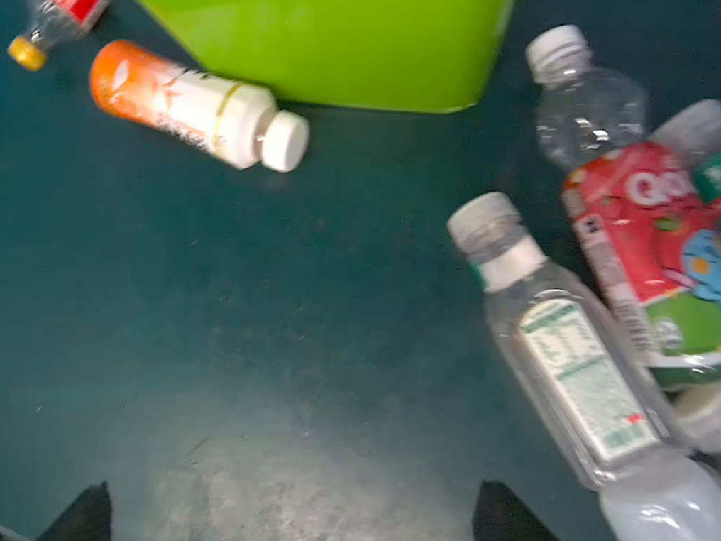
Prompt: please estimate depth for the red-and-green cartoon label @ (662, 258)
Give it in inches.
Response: 11.1 inches

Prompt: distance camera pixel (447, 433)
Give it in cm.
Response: 34.3 centimeters

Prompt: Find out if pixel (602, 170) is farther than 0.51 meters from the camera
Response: no

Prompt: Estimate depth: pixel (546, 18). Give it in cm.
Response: 37.0 centimeters

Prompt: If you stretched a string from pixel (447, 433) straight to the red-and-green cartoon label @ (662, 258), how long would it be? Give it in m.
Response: 0.160 meters

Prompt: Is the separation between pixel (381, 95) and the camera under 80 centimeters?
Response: yes

